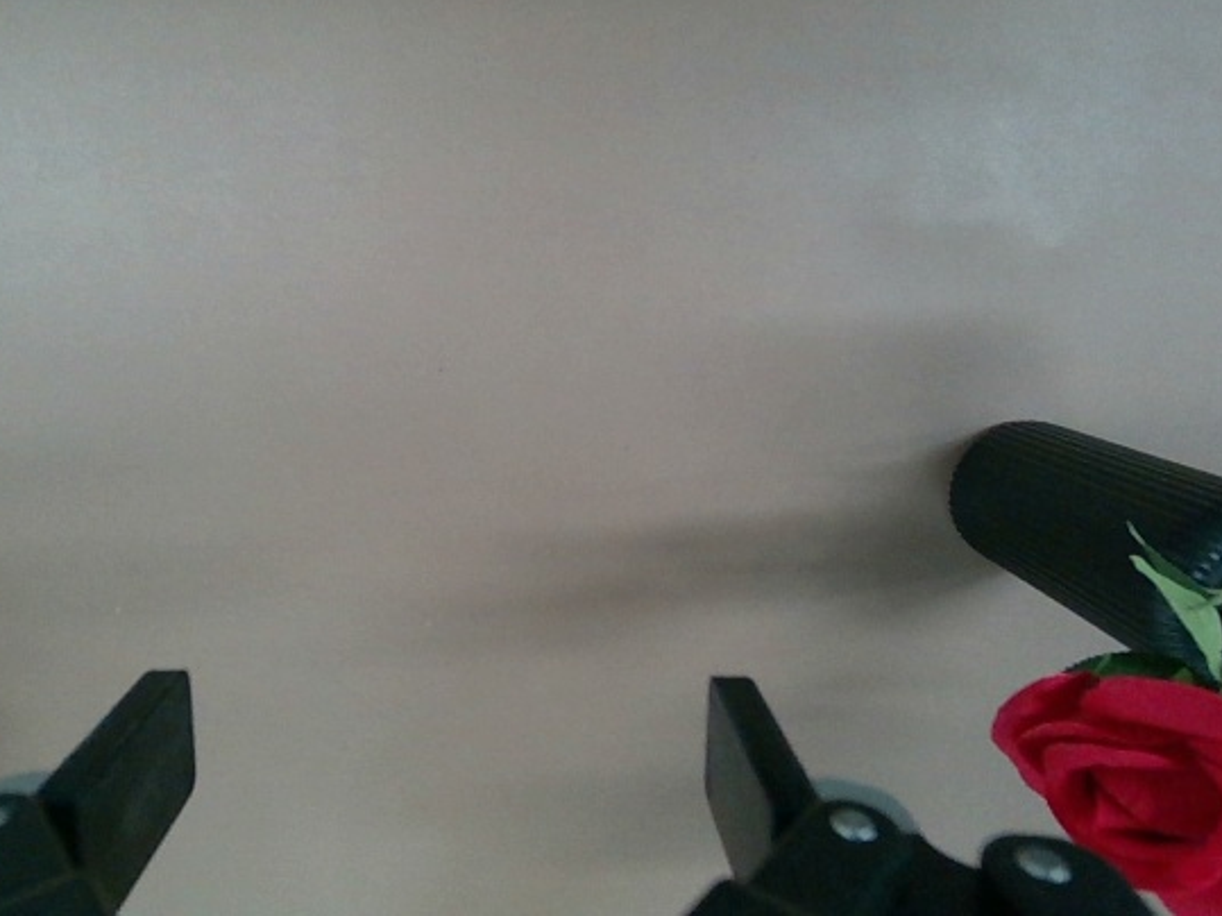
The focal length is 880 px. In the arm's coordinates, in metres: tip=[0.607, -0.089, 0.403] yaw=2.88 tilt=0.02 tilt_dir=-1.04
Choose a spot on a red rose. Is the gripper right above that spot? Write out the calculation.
Red rose: at (1127, 758)
Where the gripper would land: (504, 405)
Offset right in the image ~ 0.168 m
Offset up in the image ~ -0.047 m
Image right, in the arm's axes = (cos(yaw), sin(yaw)) = (cos(2.88), sin(2.88)) = (-0.966, 0.259)
Image up, in the arm's axes = (-sin(yaw), cos(yaw)) = (-0.259, -0.966)
Move = offset right * image right + offset up * image up = 0.168 * (-0.966, 0.259) + (-0.047) * (-0.259, -0.966) = (-0.150, 0.089) m
Target = tip + move = (0.607, -0.089) + (-0.150, 0.089) = (0.457, 0.000) m
Length of the move = sqrt((-0.150)**2 + 0.089**2) = 0.174 m
Lined up (within 0.02 m)? 0.174 >= 0.02, so no
